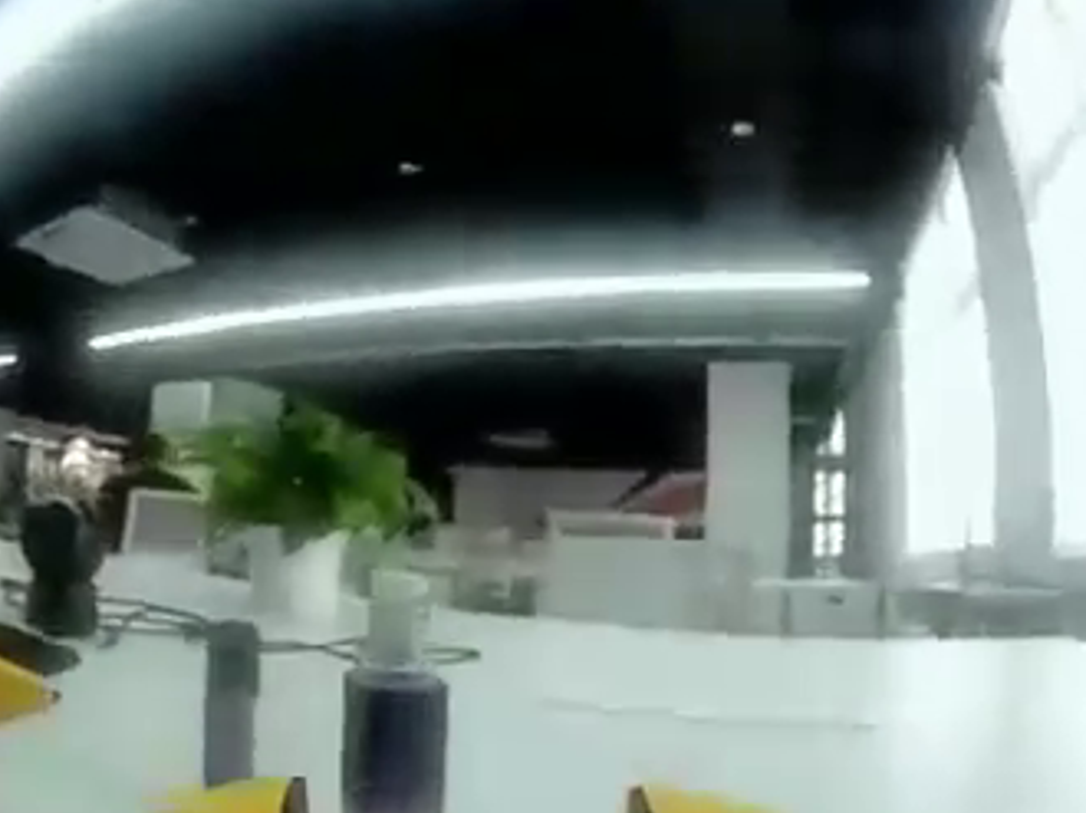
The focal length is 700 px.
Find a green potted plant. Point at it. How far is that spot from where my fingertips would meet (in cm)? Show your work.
Where the fingertips would meet: pixel (555, 739), depth: about 12.8 cm
Green potted plant: pixel (301, 482), depth: about 91.9 cm
Forward = object depth - fingertip depth = 91.9 - 12.8 = 79.1 cm
Right of the fingertips: about -27.8 cm
Down from the fingertips: about -2.0 cm
Straight-line distance = sqrt(forward^2 + right^2 + down^2) = sqrt(79.1^2 + (-27.8)^2 + (-2.0)^2) = 83.9 cm
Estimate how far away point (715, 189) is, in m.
3.145
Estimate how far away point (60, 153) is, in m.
2.730
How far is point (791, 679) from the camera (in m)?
0.707
